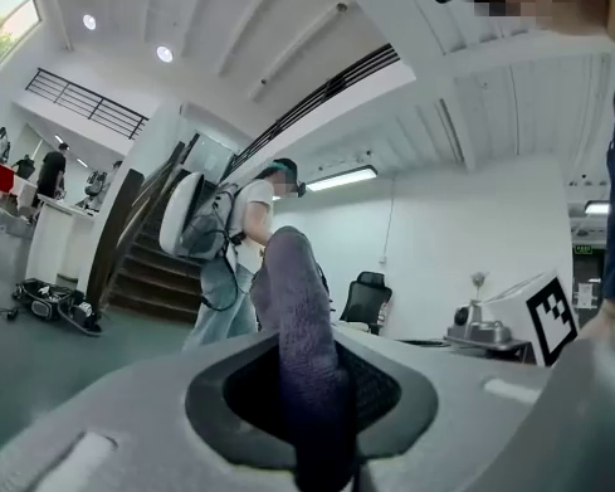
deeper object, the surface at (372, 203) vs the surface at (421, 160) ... The surface at (372, 203)
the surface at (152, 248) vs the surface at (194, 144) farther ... The surface at (194, 144)
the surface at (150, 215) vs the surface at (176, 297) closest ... The surface at (176, 297)
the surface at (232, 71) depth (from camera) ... 438 centimeters
